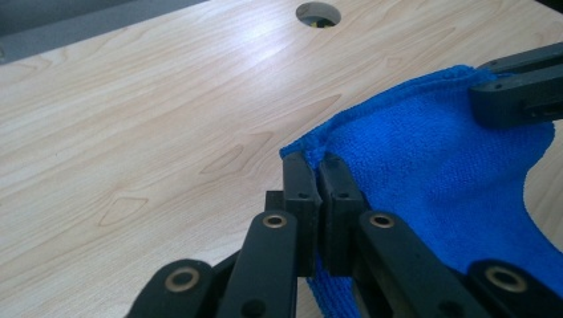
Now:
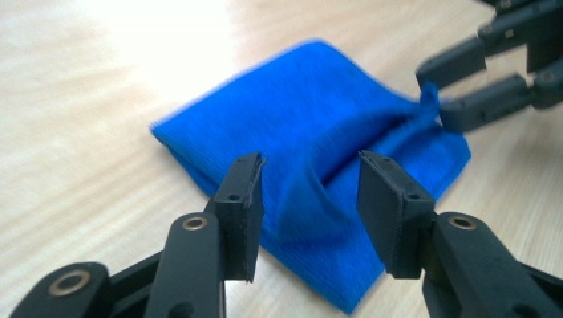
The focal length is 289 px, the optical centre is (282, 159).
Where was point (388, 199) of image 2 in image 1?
on the gripper
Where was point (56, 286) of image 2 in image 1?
on the gripper
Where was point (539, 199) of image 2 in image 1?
out of view
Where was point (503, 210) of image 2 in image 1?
out of view
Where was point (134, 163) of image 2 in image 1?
out of view
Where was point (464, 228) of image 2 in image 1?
on the gripper
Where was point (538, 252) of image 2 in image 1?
out of view
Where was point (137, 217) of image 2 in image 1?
out of view
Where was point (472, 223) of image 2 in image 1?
on the gripper
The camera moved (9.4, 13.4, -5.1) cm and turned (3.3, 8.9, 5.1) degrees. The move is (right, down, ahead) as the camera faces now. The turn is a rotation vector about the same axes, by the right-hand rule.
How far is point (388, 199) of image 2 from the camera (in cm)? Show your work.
Match in image 1: it moves with the camera, so can't triangulate
Depth ≈ 7.8 cm
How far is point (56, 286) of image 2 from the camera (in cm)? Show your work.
Match in image 1: it moves with the camera, so can't triangulate
Depth ≈ 5.2 cm
